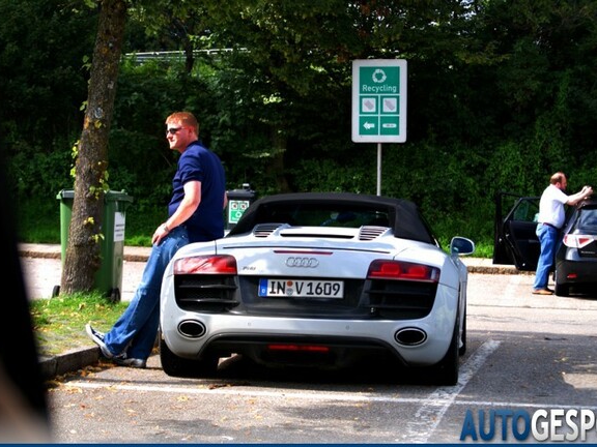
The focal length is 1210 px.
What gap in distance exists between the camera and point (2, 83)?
2861 centimetres

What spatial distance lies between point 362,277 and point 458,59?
19.6 m

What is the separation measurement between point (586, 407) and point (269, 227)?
8.50 feet

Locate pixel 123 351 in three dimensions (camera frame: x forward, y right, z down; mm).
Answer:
(9136, -1319, 967)

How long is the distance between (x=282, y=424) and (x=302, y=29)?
18421 mm

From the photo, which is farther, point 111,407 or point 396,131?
point 396,131

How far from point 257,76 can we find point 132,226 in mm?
4493

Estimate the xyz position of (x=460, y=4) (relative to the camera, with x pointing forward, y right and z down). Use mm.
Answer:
(26585, 3567, -4821)

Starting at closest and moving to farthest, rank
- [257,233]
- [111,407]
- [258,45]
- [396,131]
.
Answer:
[111,407]
[257,233]
[396,131]
[258,45]

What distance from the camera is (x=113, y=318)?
11.1m

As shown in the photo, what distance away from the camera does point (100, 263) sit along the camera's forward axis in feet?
40.1

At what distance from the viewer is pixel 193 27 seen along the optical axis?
3177cm

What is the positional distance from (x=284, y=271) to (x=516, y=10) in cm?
1963

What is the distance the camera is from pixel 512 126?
27.8m

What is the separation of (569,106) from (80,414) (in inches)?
873

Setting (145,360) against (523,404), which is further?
(145,360)

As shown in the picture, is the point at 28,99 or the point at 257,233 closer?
the point at 257,233

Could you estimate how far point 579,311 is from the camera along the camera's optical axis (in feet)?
49.9

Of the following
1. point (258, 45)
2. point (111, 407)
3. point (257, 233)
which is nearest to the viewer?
point (111, 407)

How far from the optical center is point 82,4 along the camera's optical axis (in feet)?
74.0

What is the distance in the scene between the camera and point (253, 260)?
8.08 m

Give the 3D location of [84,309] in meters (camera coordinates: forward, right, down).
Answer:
(11.43, -2.02, 0.82)

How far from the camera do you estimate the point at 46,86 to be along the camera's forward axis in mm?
28766
